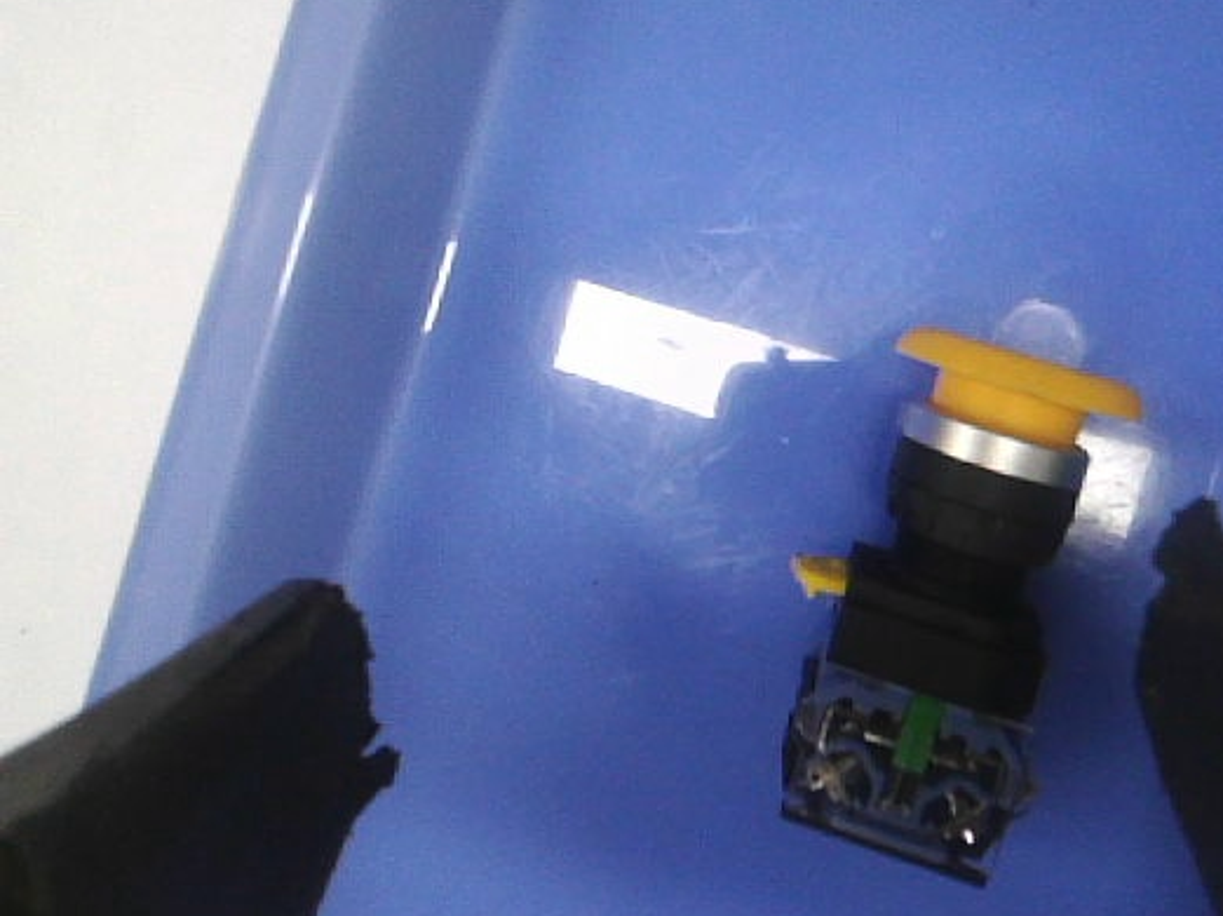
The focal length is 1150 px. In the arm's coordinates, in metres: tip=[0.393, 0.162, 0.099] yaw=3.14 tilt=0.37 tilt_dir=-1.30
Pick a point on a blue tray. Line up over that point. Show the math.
Blue tray: at (707, 153)
Going straight down, the gripper lands at: (788, 581)
Offset right in the image: about -0.016 m
Offset up in the image: about 0.073 m
Image right, in the arm's axes = (cos(yaw), sin(yaw)) = (cos(3.14), sin(3.14)) = (-1.000, 0.002)
Image up, in the arm's axes = (-sin(yaw), cos(yaw)) = (-0.002, -1.000)
Move = offset right * image right + offset up * image up = -0.016 * (-1.000, 0.002) + 0.073 * (-0.002, -1.000) = (0.016, -0.073) m
New position = tip + move = (0.393, 0.162) + (0.016, -0.073) = (0.409, 0.089) m
Distance to move = sqrt(0.016^2 + (-0.073)^2) = 0.075 m
Lined up already (within 0.02 m)? 0.075 >= 0.02, so no
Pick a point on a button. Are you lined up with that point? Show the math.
Button: at (951, 576)
Going straight down, the gripper lands at: (788, 581)
Offset right in the image: about 0.026 m
Offset up in the image: about 0.006 m
Image right, in the arm's axes = (cos(yaw), sin(yaw)) = (cos(3.14), sin(3.14)) = (-1.000, 0.002)
Image up, in the arm's axes = (-sin(yaw), cos(yaw)) = (-0.002, -1.000)
Move = offset right * image right + offset up * image up = 0.026 * (-1.000, 0.002) + 0.006 * (-0.002, -1.000) = (-0.026, -0.006) m
New position = tip + move = (0.393, 0.162) + (-0.026, -0.006) = (0.367, 0.156) m
Distance to move = sqrt((-0.026)^2 + (-0.006)^2) = 0.027 m
Lined up (within 0.02 m)? 0.027 >= 0.02, so no
